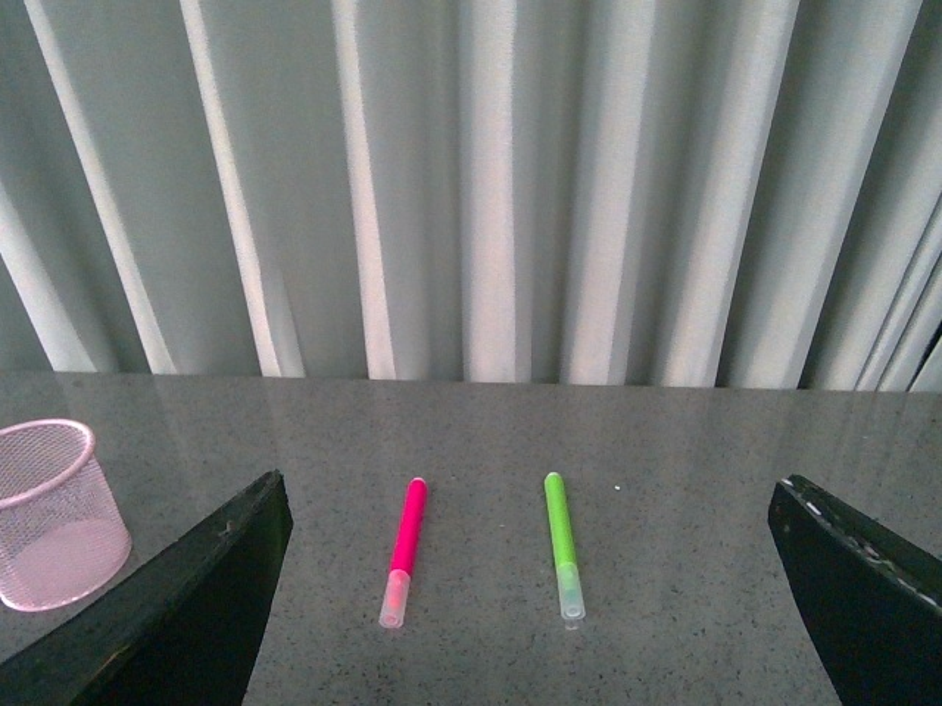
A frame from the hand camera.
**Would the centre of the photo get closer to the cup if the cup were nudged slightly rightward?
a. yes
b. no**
a

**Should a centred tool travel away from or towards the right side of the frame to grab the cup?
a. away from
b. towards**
a

